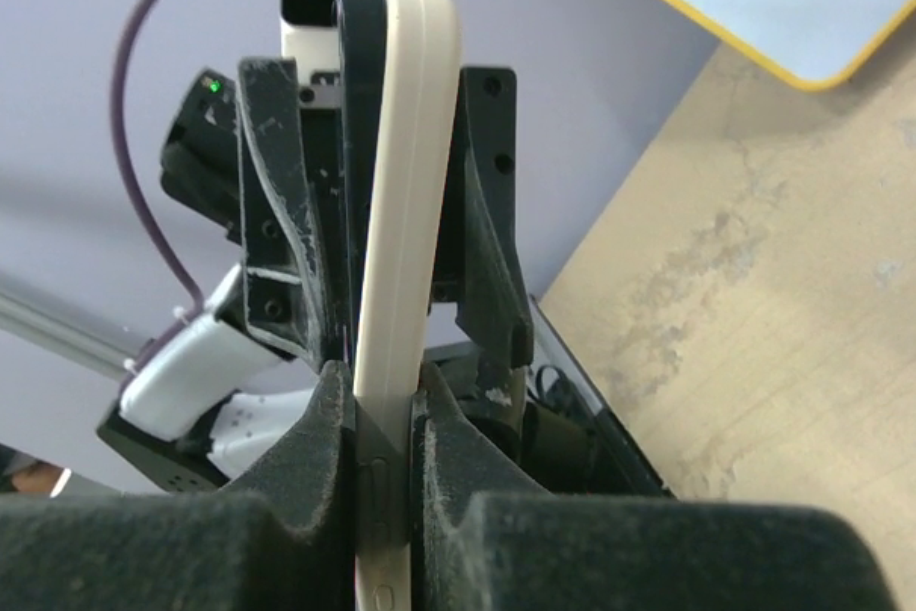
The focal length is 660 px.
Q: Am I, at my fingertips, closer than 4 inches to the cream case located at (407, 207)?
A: yep
